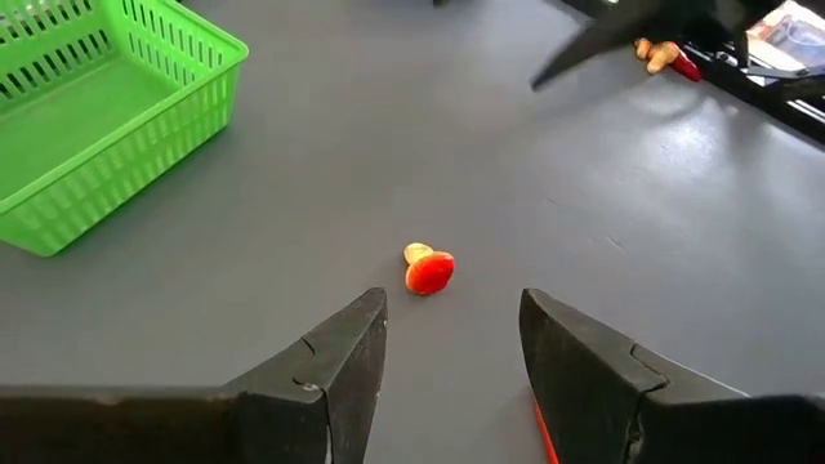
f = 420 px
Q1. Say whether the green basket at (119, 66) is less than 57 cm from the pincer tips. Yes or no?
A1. yes

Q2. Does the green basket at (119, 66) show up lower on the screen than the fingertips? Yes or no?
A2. no

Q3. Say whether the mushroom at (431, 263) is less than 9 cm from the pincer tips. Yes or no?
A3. no

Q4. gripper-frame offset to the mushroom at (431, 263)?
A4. 0.3 cm left, 3.6 cm down and 11.3 cm forward

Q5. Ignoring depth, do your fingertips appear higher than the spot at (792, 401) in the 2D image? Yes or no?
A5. yes

